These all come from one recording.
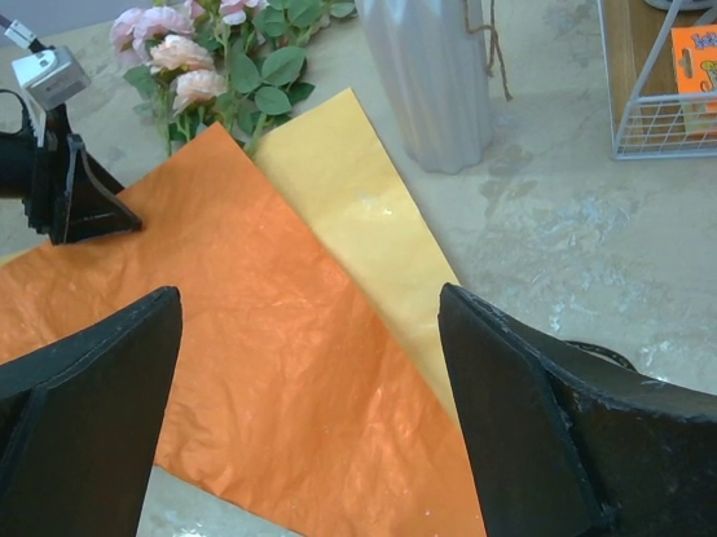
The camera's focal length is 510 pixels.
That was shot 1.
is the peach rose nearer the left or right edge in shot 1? left
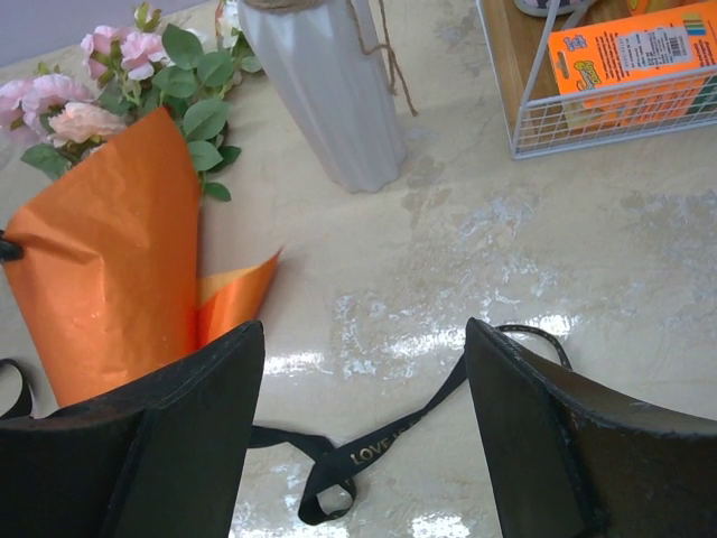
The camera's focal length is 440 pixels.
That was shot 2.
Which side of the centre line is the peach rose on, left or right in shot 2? left
